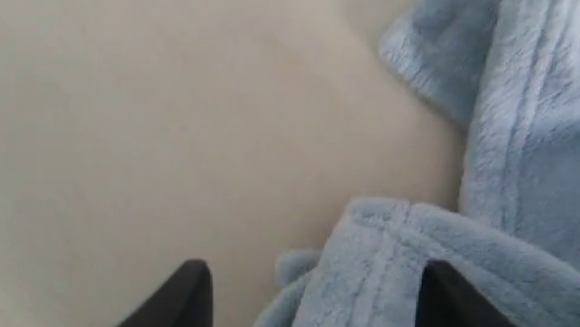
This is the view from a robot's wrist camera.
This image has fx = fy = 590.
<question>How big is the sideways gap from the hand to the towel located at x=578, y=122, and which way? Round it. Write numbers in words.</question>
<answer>right: four inches</answer>
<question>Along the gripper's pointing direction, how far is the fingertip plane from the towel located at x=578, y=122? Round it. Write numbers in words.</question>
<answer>five inches</answer>
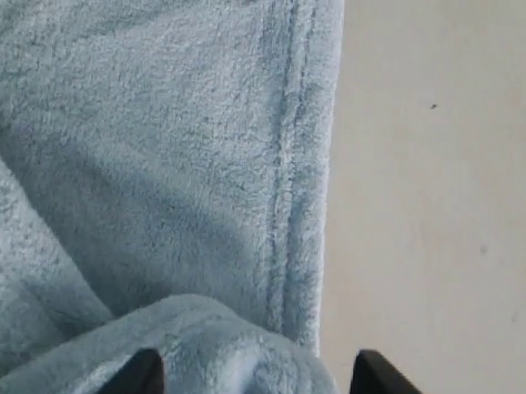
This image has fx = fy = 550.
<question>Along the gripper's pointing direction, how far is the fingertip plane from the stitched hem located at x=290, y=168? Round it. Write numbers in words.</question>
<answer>six inches</answer>
